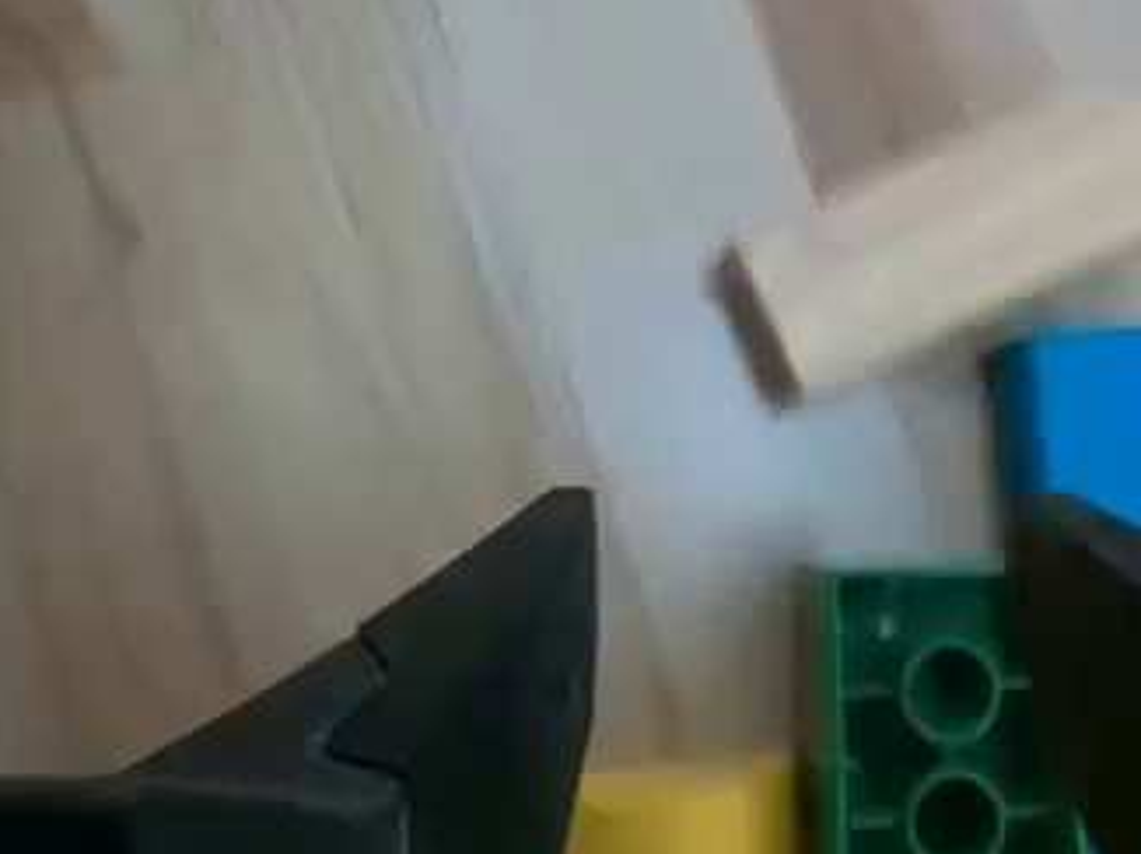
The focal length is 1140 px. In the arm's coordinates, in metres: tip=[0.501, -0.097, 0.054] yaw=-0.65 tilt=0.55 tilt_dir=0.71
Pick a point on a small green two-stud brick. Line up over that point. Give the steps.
Small green two-stud brick: at (925, 764)
Going straight down, the gripper lands at: (738, 540)
Gap right in the picture ≈ 0.021 m
Gap up in the picture ≈ -0.027 m
Picture right, in the arm's axes = (cos(yaw), sin(yaw)) = (cos(-0.65), sin(-0.65)) = (0.796, -0.605)
Picture up, in the arm's axes = (-sin(yaw), cos(yaw)) = (0.605, 0.796)
Move = gap right × picture right + gap up × picture up = 0.021 × (0.796, -0.605) + (-0.027) × (0.605, 0.796) = (0.000, -0.034) m
Target = tip + move = (0.501, -0.097) + (0.000, -0.034) = (0.501, -0.131) m
Distance to move = √(0.000² + (-0.034)²) = 0.034 m
Already lined up (within 0.02 m)? 0.034 ≥ 0.02, so no
